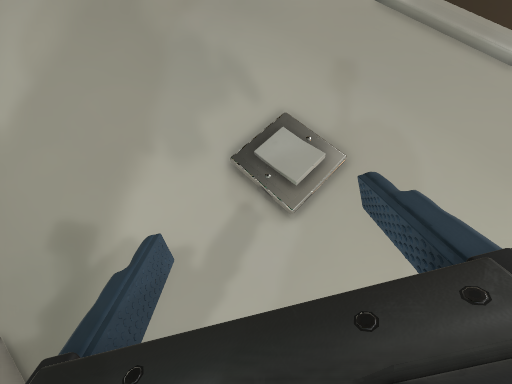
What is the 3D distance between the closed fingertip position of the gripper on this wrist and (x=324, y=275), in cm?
11.6

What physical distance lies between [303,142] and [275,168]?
0.04 m

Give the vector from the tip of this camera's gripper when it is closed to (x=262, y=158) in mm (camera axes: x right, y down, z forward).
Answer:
(4, -49, 118)

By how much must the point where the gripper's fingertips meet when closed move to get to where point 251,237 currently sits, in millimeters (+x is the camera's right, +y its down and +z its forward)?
(-7, 26, 99)

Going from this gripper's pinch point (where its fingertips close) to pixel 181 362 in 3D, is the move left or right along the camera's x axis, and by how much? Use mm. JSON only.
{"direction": "left", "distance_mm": 18}

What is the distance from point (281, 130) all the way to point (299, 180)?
0.207 ft

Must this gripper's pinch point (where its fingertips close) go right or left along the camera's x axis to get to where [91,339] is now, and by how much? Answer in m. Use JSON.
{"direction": "left", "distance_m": 0.058}

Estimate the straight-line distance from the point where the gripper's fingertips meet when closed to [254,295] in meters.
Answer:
0.10

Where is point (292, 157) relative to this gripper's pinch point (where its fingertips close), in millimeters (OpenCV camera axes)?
(33, -49, 115)

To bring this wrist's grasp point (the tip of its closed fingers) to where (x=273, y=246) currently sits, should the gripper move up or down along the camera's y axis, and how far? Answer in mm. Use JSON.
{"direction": "down", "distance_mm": 34}

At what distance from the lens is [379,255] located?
9.54 inches

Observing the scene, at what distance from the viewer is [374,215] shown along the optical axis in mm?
131

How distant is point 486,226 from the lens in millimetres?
253

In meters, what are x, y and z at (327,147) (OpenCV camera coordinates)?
(0.073, -0.046, 0.280)

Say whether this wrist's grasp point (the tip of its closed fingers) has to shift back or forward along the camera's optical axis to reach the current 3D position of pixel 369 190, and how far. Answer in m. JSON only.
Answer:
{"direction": "back", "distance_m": 0.025}

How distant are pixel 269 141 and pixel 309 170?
0.172 feet

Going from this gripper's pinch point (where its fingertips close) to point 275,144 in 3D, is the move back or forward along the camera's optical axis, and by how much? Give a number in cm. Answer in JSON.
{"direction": "forward", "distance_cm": 12.4}

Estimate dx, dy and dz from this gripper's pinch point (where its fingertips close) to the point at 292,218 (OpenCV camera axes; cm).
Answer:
(3.2, 0.9, 10.6)

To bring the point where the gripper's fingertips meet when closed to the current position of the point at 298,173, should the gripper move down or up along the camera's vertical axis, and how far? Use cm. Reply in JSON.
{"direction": "up", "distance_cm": 3.3}

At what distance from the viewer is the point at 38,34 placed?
380 millimetres
